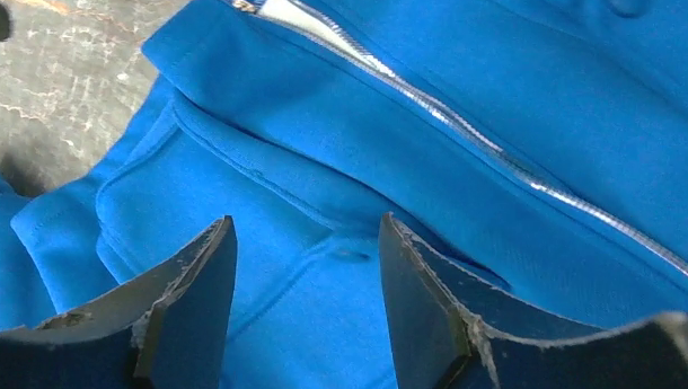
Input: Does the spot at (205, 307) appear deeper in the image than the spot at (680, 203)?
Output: no
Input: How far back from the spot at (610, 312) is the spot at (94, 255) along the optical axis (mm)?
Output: 84 mm
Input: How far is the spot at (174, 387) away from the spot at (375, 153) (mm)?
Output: 148 mm
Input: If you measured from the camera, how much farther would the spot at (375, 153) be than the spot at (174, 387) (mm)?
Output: 133 mm
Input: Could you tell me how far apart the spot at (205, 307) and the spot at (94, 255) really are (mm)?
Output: 205 mm
